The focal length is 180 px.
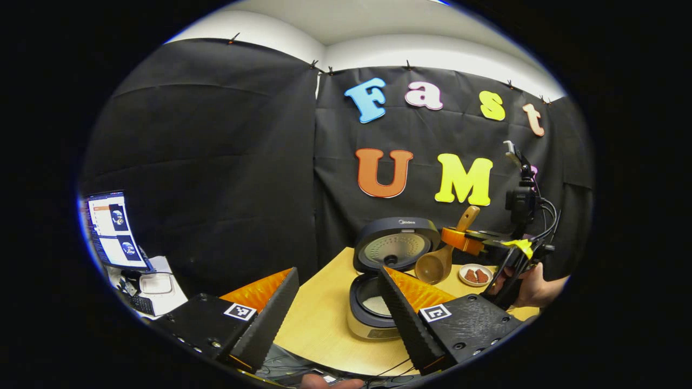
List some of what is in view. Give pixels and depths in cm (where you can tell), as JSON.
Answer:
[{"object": "small plate", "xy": [474, 274], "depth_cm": 54.3}, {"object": "small white side table", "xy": [171, 297]}, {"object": "monitor", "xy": [113, 229]}, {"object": "wooden counter", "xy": [324, 319], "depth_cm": 37.8}, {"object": "keyboard", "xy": [141, 304]}, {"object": "wooden spoon", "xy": [439, 258]}]

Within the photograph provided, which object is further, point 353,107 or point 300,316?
point 353,107

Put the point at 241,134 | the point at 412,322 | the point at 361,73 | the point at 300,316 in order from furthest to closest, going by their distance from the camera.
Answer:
the point at 361,73, the point at 241,134, the point at 300,316, the point at 412,322

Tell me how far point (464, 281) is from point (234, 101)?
1340 mm

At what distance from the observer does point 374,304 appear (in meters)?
0.44

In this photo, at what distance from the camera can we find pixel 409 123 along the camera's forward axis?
2.755ft

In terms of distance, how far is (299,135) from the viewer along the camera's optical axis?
89.1 cm

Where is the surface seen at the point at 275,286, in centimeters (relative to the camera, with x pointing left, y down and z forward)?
(5.2, 7.3, 10.2)

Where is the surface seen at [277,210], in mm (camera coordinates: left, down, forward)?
(367, 72, 852)

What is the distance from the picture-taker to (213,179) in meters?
0.56

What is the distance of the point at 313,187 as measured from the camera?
1.05 metres

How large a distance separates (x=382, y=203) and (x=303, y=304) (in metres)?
0.72

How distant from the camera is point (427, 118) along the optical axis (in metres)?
0.80

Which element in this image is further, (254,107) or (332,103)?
(332,103)

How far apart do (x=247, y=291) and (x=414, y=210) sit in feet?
3.02

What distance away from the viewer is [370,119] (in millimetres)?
924

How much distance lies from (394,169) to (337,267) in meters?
0.64

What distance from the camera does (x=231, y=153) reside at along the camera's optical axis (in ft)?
2.00
